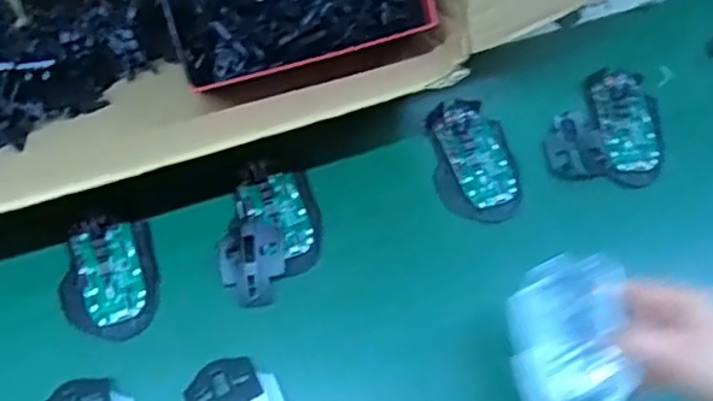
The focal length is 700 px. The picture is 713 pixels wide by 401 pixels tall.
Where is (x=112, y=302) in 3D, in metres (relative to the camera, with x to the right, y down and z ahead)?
(-0.191, 0.080, 0.543)

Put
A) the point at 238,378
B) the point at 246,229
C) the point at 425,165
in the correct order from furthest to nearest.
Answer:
the point at 425,165 → the point at 246,229 → the point at 238,378

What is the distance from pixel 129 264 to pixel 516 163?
0.342 meters

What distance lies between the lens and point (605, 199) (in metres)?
0.611

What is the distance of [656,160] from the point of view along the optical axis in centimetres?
62.3

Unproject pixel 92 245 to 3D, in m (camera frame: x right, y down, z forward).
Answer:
(-0.213, 0.036, 0.561)

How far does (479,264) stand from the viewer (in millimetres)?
602

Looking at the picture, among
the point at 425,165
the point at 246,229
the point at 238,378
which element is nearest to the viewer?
the point at 238,378

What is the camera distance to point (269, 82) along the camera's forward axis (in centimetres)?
56.8

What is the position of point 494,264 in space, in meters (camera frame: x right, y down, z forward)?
(0.119, 0.055, 0.598)

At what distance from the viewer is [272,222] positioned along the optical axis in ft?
1.862

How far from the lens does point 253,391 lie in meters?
0.496

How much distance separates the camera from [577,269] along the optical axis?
1.588 ft

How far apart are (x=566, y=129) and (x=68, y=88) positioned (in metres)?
0.434

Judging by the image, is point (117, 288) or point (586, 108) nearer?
point (117, 288)

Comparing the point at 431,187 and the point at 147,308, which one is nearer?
the point at 147,308

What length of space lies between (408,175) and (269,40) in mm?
175

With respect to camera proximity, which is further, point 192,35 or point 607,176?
point 607,176

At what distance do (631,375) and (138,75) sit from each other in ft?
1.496

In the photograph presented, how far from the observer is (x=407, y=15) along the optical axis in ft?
1.817

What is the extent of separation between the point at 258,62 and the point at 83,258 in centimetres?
21.0

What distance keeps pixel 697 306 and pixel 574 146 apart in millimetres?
233

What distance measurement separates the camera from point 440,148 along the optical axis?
617 millimetres
